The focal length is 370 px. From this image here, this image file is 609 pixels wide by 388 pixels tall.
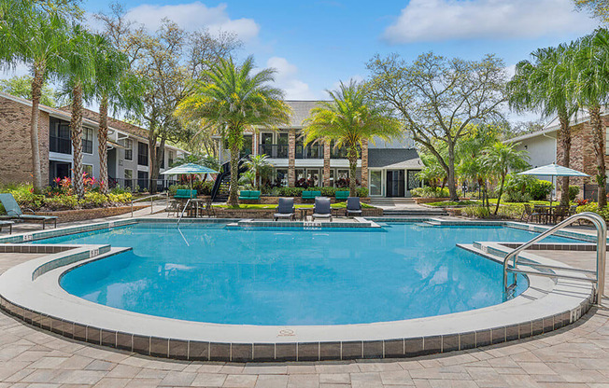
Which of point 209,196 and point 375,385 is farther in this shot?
point 209,196

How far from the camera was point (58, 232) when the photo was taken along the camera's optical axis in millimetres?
11008

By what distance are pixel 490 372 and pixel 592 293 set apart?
269 cm

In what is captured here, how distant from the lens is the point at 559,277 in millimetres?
5102

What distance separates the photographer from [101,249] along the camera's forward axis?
789 cm

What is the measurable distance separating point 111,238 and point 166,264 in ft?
15.2

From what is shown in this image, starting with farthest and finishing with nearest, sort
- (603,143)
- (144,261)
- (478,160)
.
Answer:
(478,160) > (603,143) > (144,261)

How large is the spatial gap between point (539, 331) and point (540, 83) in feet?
53.1

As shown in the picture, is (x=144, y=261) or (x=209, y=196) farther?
(x=209, y=196)

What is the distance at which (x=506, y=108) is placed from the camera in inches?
854

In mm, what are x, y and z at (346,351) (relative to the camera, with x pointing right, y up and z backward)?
(345, -1306, -3092)

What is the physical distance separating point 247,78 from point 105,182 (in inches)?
349

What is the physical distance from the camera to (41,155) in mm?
21672

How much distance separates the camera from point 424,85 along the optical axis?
21.8 metres

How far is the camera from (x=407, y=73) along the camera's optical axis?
21375 mm

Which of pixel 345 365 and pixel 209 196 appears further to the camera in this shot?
pixel 209 196

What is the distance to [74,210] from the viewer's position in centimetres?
1543

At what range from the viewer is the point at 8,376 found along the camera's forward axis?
271 centimetres

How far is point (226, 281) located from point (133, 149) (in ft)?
100

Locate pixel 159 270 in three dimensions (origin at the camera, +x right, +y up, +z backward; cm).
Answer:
(-290, -152, -744)

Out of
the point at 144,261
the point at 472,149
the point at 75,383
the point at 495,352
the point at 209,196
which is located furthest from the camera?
the point at 472,149

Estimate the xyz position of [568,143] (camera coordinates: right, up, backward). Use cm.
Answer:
(1196, 231, -1689)

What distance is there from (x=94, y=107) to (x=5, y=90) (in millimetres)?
32322
